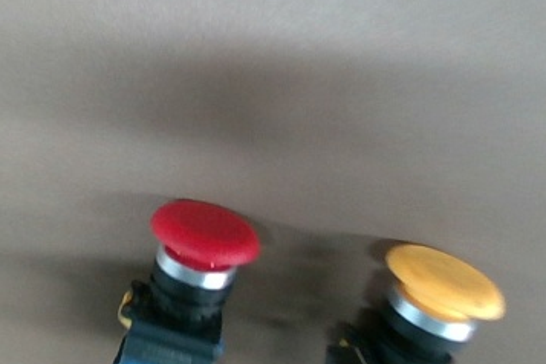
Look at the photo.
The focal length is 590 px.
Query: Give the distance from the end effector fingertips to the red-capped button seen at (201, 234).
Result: 52 millimetres
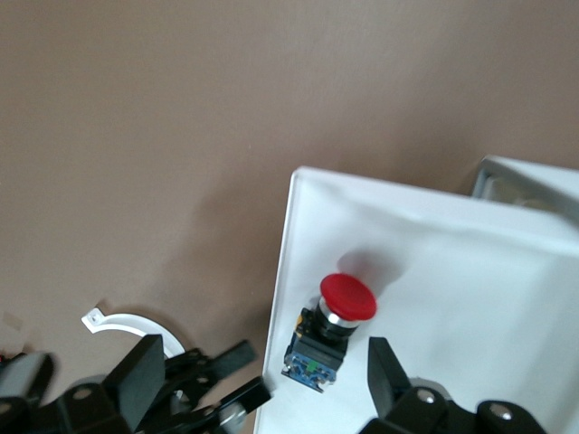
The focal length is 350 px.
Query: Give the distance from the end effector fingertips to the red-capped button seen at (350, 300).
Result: 64 millimetres
